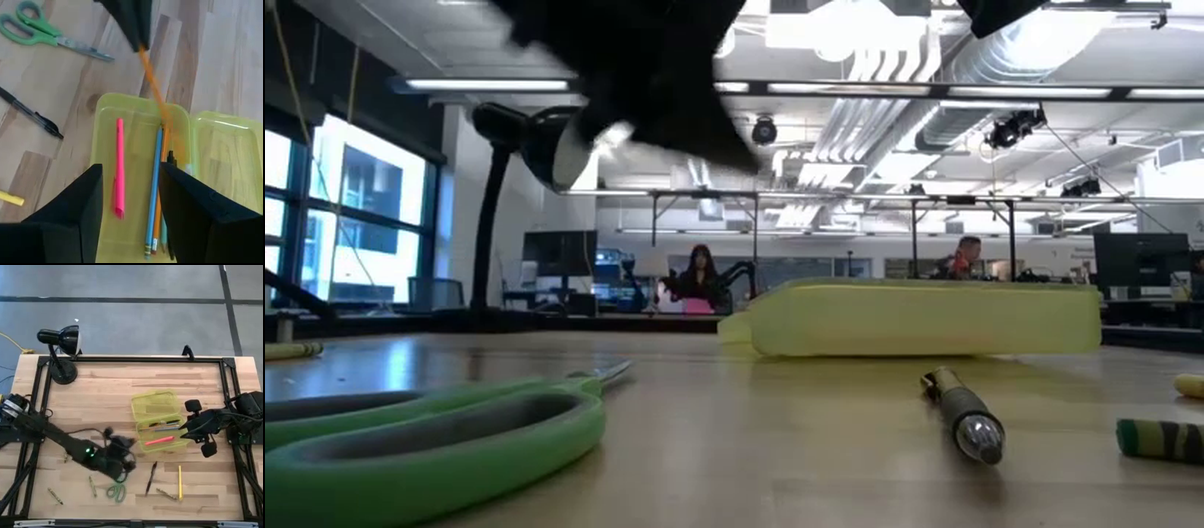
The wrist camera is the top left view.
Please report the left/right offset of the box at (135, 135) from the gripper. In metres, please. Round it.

0.03 metres right

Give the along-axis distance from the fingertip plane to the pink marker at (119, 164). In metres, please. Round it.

about 0.19 metres

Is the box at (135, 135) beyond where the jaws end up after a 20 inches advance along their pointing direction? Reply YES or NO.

NO

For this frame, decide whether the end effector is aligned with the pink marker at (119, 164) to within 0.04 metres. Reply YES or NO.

NO

